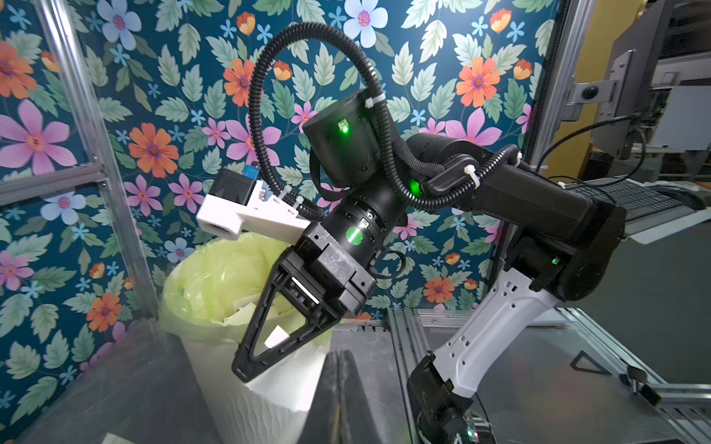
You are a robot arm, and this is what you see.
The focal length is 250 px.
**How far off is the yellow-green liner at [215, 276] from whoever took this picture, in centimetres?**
47.7 centimetres

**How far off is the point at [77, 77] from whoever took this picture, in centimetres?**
53.4 centimetres

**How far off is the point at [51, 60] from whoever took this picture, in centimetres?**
50.3 centimetres

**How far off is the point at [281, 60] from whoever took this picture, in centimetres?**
52.8 centimetres

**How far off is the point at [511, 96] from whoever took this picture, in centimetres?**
54.3 centimetres

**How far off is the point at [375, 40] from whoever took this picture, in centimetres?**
50.9 centimetres

